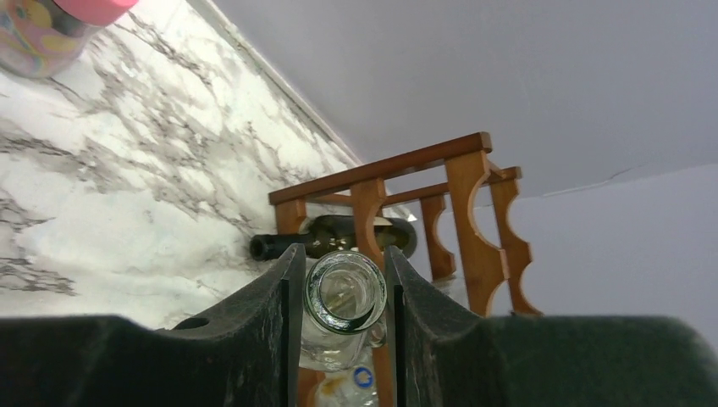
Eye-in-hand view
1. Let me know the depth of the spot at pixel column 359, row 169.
16 inches
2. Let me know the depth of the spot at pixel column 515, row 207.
30 inches
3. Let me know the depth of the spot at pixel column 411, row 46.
18 inches
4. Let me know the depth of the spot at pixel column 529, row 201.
30 inches
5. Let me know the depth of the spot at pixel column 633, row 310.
23 inches
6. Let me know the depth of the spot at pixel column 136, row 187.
13 inches
